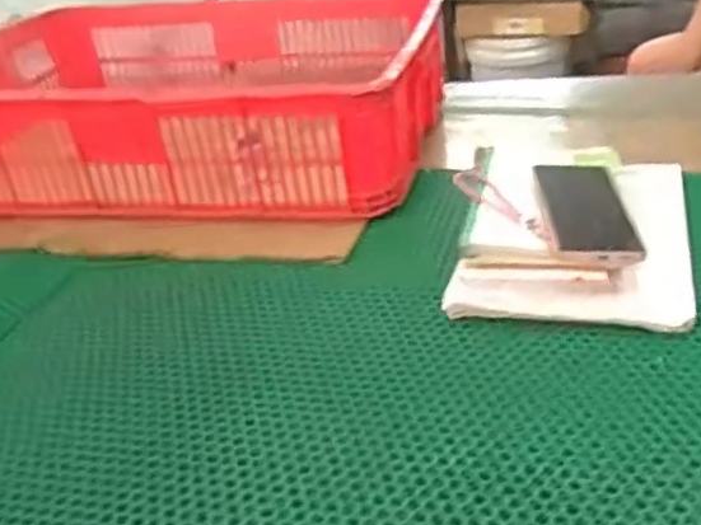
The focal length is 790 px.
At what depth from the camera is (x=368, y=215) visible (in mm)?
843

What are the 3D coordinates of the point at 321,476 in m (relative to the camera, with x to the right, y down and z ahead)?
(-0.019, 0.146, 0.533)

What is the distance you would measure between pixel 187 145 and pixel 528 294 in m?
0.40

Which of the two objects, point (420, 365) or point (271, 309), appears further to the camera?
point (271, 309)

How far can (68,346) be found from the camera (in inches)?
28.55

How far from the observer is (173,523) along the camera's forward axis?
518 mm

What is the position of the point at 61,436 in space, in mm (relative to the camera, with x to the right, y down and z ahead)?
(-216, 133, 611)

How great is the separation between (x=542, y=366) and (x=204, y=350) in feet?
0.96

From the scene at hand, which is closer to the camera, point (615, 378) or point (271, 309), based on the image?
point (615, 378)

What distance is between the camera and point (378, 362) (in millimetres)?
643

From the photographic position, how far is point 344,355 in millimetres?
659

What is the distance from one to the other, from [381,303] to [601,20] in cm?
225.7

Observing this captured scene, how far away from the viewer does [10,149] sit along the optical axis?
3.046 ft

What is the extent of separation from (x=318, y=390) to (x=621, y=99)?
79.8 cm

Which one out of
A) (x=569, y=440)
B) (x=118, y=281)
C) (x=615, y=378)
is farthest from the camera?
(x=118, y=281)

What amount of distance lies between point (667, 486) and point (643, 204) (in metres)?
0.38

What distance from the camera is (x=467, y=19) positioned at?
7.253ft

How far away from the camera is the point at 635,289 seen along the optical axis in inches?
26.16

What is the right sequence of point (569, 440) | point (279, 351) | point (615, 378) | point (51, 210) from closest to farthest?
point (569, 440) < point (615, 378) < point (279, 351) < point (51, 210)

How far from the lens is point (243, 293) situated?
0.77m

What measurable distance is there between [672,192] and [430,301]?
0.971ft

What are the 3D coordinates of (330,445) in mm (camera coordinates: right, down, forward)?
(-14, 132, 562)

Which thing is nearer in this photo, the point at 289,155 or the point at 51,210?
the point at 289,155
